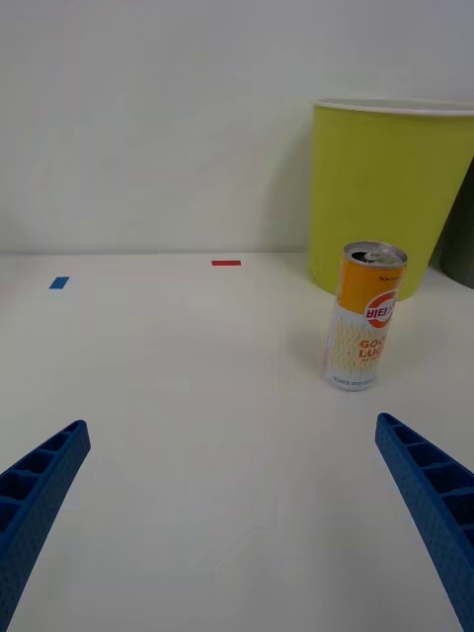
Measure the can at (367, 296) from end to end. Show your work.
Actual span ≈ 13.8 cm
Opposite edges: (350, 390), (377, 242)
Apparent span = sqrt((377 - 350)^2 + (390 - 242)^2) = 150 px
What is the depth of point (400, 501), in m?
0.268
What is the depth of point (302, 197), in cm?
60.2
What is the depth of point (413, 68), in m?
0.516
